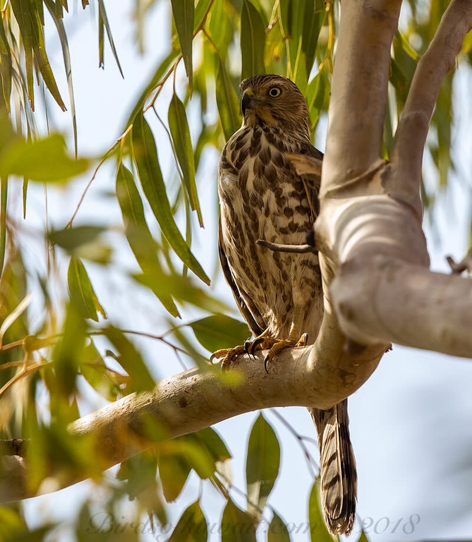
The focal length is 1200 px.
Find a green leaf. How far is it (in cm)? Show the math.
Location: (160, 193)
Endpoints: (135, 119), (206, 283)
Size in pixels = √((206 - 135)² + (283 - 119)²) = 179 px
True size ≈ 12.3 cm
Depth = focal length × true size / size in pixels = 1200 × 12.3 / 179 = 82.5 cm
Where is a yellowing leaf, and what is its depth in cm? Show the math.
Location: (184, 150)
Endpoints: (173, 95), (202, 226)
Size in pixels = √((202 - 173)² + (226 - 95)²) = 134 px
True size ≈ 9.5 cm
Depth = focal length × true size / size in pixels = 1200 × 9.5 / 134 = 85.1 cm
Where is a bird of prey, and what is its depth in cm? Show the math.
Location: (277, 273)
Endpoints: (249, 78), (334, 531)
Size in pixels = √((334 - 249)² + (531 - 78)²) = 461 px
True size ≈ 35.6 cm
Depth = focal length × true size / size in pixels = 1200 × 35.6 / 461 = 92.7 cm
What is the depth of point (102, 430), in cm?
72.7
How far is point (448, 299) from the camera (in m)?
0.494
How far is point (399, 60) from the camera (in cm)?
94.0
